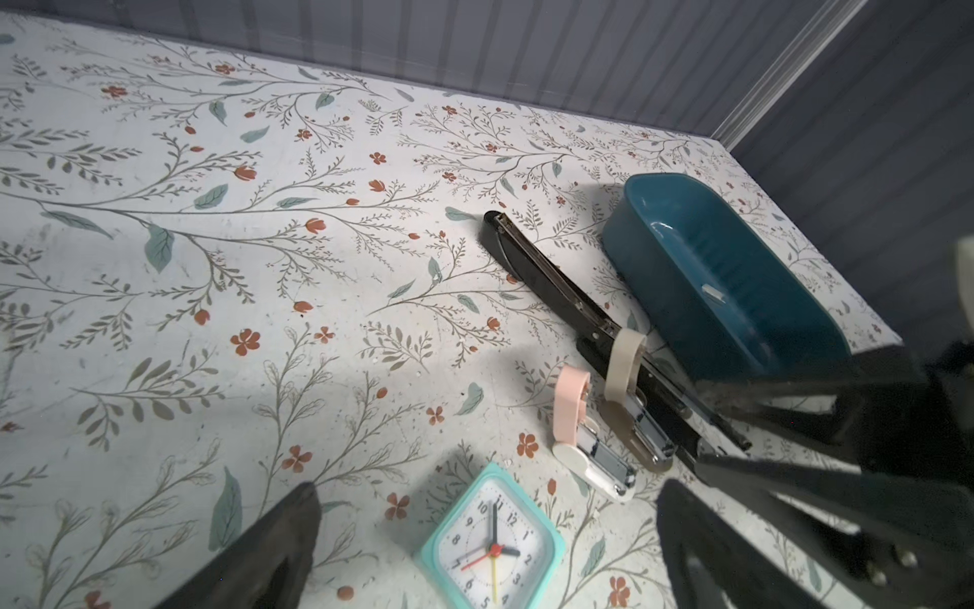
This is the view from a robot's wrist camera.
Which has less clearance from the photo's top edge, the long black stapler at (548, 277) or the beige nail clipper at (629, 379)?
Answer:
the long black stapler
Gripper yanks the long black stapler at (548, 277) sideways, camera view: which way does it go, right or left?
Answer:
left
